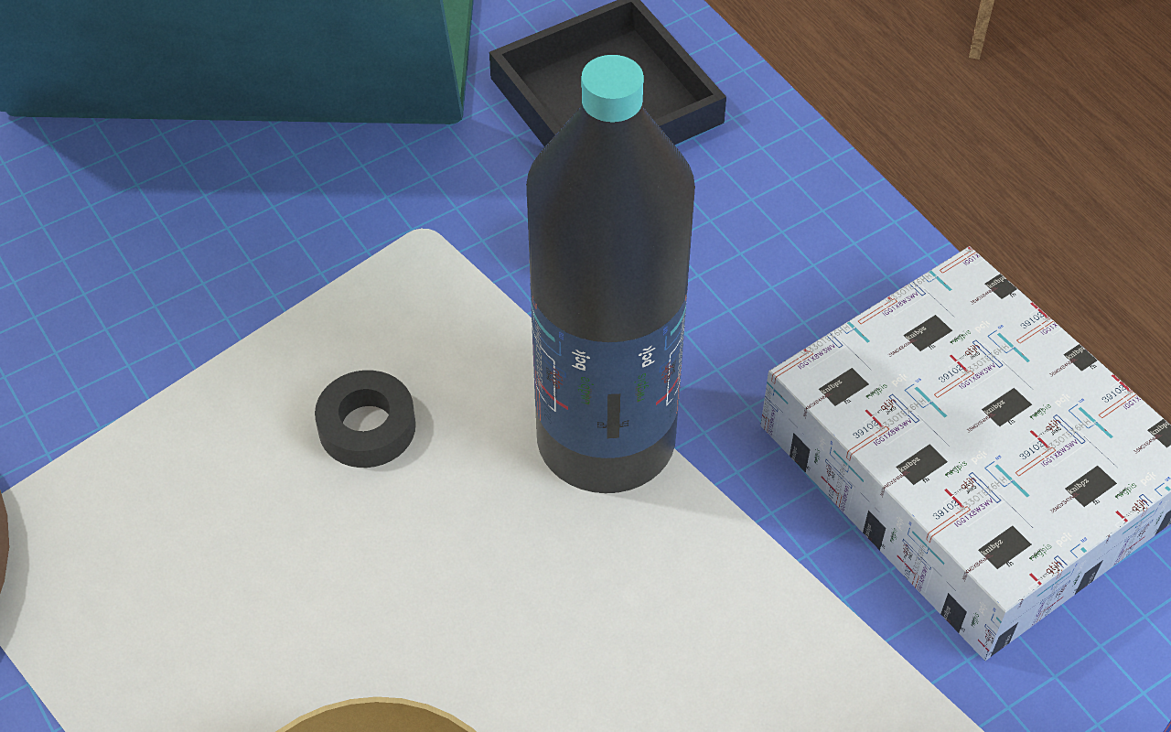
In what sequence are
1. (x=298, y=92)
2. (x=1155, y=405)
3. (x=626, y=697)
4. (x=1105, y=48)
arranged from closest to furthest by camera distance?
1. (x=626, y=697)
2. (x=298, y=92)
3. (x=1155, y=405)
4. (x=1105, y=48)

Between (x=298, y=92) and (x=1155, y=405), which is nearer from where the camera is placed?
(x=298, y=92)

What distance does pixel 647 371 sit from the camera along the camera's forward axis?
96.5 centimetres

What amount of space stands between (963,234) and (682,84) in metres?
0.879

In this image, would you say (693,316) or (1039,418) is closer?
(1039,418)

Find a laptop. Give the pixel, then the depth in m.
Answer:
(236, 59), 1.153 m

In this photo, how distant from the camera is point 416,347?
1.125 meters

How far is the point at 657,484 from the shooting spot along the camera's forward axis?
1.063m

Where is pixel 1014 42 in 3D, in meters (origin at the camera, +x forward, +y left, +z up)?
(2.248, -0.559, 0.422)

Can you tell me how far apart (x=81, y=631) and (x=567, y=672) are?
0.284 metres

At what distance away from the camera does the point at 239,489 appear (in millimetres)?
1061

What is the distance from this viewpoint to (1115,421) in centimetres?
101.9

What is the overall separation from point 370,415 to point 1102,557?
45.3cm

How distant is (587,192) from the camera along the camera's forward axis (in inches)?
33.86

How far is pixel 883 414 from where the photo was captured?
102.2cm

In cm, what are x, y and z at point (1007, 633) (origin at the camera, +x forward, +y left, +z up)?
(98.1, -24.1, -15.2)

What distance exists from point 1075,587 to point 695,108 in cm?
43.0

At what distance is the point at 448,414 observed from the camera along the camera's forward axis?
109.4cm
